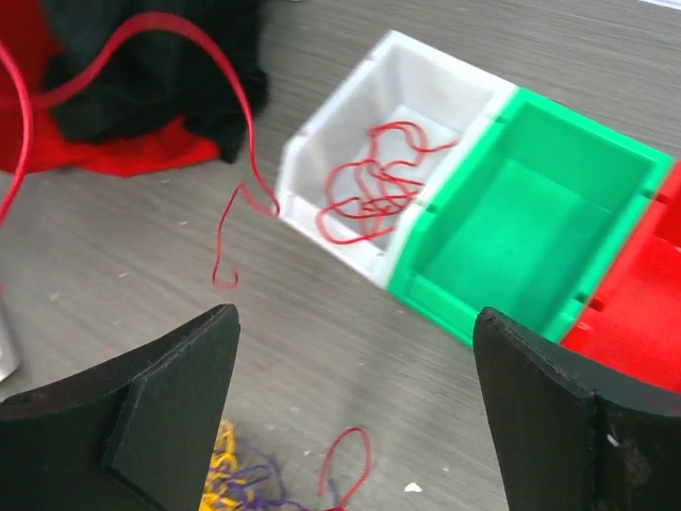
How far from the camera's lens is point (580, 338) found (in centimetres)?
27.3

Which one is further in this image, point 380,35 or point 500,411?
point 380,35

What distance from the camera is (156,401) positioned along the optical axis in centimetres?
9.3

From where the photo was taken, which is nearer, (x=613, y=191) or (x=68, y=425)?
(x=68, y=425)

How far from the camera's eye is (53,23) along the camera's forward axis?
0.218 meters

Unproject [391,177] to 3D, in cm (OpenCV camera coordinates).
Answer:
(4.6, -7.1, 41.7)

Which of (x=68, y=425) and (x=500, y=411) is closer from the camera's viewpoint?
(x=68, y=425)

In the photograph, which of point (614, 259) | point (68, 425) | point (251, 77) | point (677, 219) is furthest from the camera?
point (251, 77)

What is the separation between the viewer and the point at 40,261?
1.517ft

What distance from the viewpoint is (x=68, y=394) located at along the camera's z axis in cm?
7.9

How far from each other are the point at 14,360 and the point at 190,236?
0.188m

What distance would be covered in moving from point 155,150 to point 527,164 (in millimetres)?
359

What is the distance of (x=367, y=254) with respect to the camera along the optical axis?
0.357 m

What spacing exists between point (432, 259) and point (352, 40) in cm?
27.1

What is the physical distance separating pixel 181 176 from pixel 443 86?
0.878ft

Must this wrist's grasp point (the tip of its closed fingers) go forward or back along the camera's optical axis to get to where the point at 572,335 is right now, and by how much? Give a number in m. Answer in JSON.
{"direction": "forward", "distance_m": 0.126}

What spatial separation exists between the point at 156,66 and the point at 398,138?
239 millimetres

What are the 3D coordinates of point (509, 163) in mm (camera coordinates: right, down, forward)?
(151, -82, 404)

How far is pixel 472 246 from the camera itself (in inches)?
15.09

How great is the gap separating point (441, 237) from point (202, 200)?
23.6 cm

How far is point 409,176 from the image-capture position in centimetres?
41.8

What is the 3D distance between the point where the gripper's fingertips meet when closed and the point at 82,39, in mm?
187

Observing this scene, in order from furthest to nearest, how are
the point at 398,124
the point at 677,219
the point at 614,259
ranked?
the point at 398,124 > the point at 677,219 > the point at 614,259

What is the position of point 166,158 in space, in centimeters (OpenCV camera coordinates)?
(-17.3, -9.7, 46.7)

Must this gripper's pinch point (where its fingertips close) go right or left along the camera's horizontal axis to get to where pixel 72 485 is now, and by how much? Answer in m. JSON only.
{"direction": "left", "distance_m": 0.043}

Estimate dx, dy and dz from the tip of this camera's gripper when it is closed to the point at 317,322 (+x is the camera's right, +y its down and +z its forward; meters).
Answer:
(-0.023, 0.036, 0.239)

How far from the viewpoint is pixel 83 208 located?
18.82 inches
